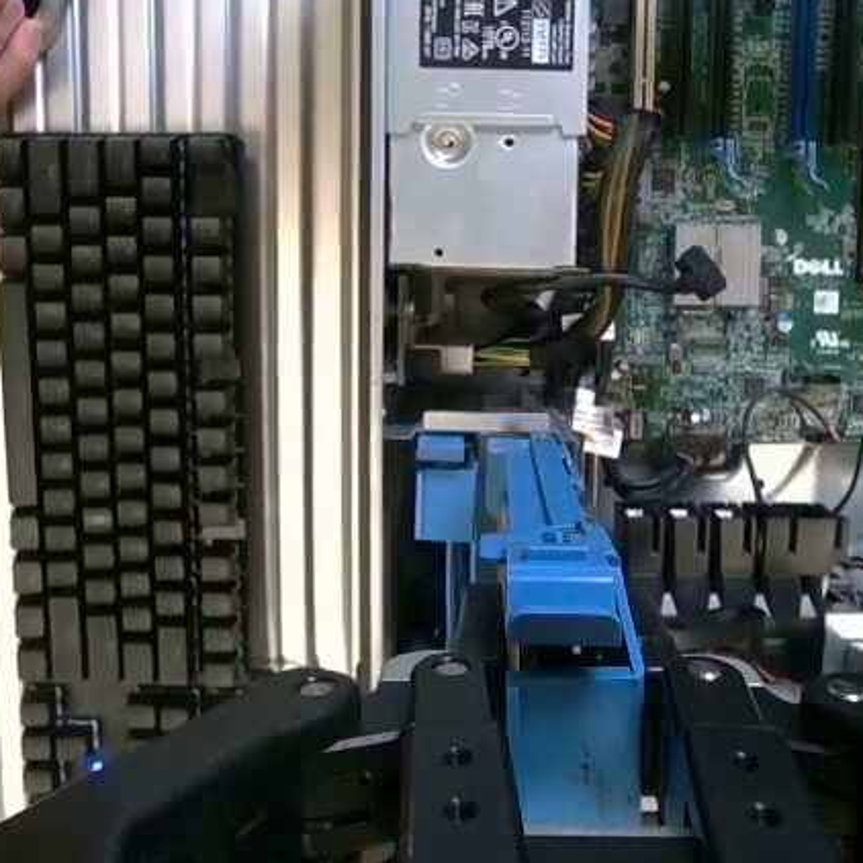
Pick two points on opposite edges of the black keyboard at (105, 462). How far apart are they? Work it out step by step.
True size ≈ 11.9 cm
Opposite edges: (9, 467), (240, 457)
Size in pixels = sqrt((240 - 9)^2 + (467 - 457)^2) = 231 px
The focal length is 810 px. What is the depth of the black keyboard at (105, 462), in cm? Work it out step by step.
Distance = focal length * true size / size in pixels = 810 * 11.9 / 231 = 41.7 cm
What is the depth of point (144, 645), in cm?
42.0
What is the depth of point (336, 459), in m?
0.440
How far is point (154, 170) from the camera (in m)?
0.399
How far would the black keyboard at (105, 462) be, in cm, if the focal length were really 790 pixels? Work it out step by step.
Distance = focal length * true size / size in pixels = 790 * 11.9 / 231 = 40.7 cm
